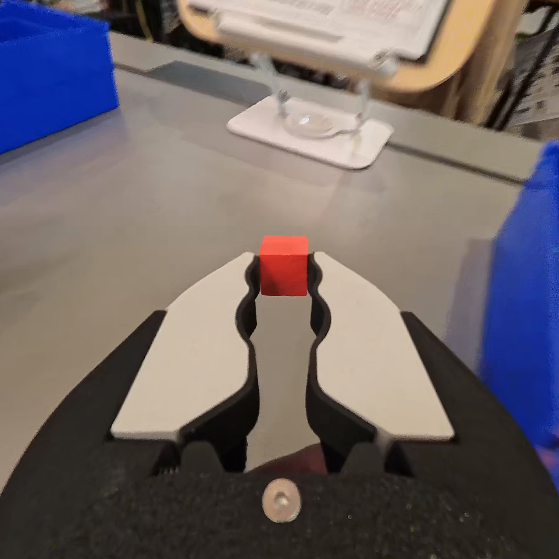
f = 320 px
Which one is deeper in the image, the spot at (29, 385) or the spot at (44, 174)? spot at (44, 174)
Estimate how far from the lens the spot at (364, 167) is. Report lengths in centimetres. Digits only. 42.8
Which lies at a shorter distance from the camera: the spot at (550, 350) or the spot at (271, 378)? spot at (550, 350)
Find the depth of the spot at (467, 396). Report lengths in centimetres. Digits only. 6.9
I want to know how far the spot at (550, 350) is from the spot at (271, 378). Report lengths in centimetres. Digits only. 15.8
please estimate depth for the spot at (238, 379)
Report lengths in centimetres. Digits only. 7.3
